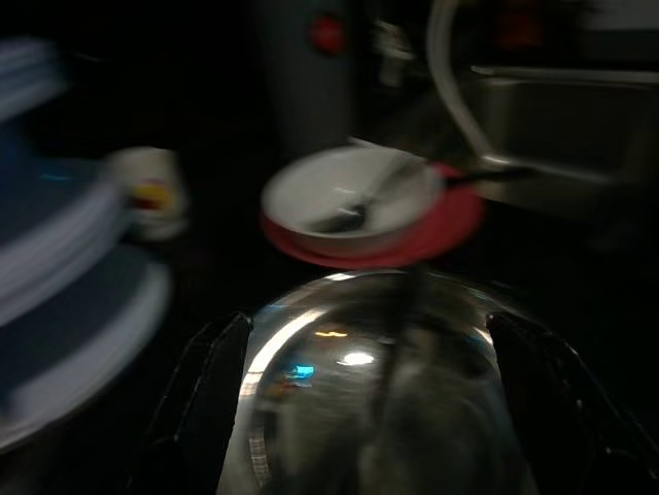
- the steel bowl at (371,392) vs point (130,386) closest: steel bowl at (371,392)
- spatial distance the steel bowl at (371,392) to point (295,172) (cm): 24.6
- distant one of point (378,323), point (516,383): point (378,323)
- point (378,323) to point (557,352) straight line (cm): 16.7
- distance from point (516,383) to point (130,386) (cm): 29.7
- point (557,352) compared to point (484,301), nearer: point (557,352)
